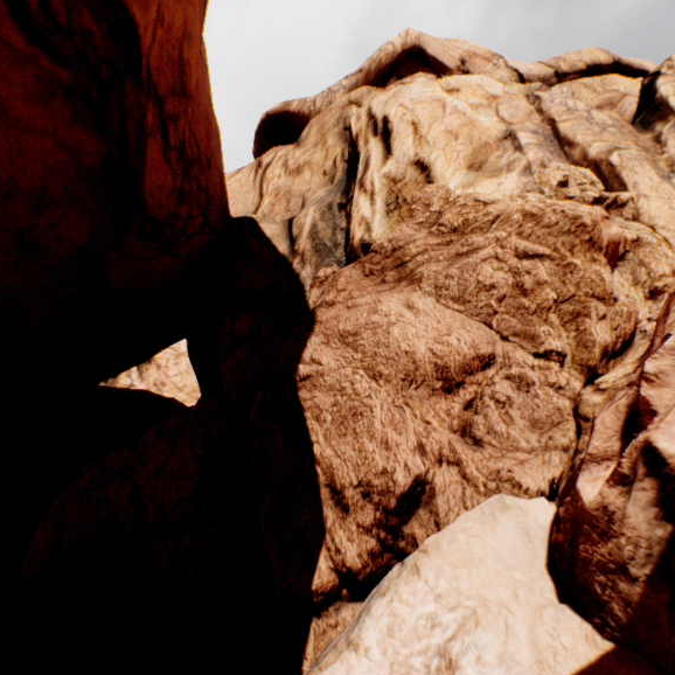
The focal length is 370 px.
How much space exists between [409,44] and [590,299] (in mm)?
12315

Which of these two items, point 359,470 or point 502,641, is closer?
point 502,641

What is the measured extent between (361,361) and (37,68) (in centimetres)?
451

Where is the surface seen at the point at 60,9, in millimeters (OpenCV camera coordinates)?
(-2814, -3322, 3775)

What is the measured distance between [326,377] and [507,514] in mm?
2179

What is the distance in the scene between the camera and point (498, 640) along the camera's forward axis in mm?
2506

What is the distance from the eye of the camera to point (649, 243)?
500 cm

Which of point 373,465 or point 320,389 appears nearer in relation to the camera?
point 373,465

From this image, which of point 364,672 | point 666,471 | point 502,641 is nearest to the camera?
point 666,471

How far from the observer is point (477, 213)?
5016 millimetres

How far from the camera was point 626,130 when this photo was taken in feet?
24.1

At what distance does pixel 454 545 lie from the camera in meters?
3.25

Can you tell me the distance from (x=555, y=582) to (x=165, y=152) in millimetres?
6951

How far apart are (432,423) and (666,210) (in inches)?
188

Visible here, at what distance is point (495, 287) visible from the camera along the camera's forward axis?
413 cm

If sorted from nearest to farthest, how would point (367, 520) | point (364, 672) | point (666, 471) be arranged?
point (666, 471) < point (364, 672) < point (367, 520)

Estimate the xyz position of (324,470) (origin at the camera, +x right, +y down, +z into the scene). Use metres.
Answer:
(-0.14, 1.33, 3.75)

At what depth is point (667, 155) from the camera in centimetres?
652

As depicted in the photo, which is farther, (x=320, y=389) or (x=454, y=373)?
(x=320, y=389)

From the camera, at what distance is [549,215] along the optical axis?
411 cm

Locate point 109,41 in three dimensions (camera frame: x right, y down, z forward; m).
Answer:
(-2.65, -3.44, 4.32)

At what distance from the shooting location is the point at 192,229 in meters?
6.69

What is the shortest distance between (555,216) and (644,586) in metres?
3.46
